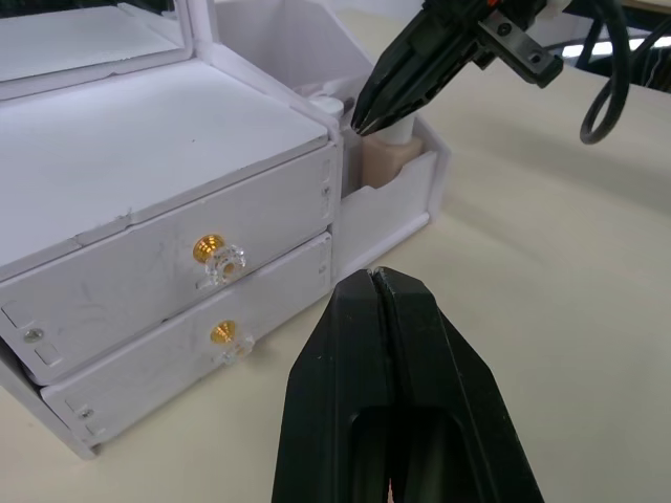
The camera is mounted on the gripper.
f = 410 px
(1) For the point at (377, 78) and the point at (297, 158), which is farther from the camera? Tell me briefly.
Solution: The point at (377, 78).
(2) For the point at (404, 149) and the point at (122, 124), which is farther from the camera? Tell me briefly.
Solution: The point at (404, 149).
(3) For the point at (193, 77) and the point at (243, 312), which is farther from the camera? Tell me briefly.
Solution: The point at (193, 77).
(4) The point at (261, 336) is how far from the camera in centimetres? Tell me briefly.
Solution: 23.7 centimetres.
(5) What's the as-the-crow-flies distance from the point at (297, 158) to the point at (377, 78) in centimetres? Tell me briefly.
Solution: Straight line: 8.8 centimetres.
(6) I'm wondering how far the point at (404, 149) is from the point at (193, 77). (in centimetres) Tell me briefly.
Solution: Looks like 14.1 centimetres.
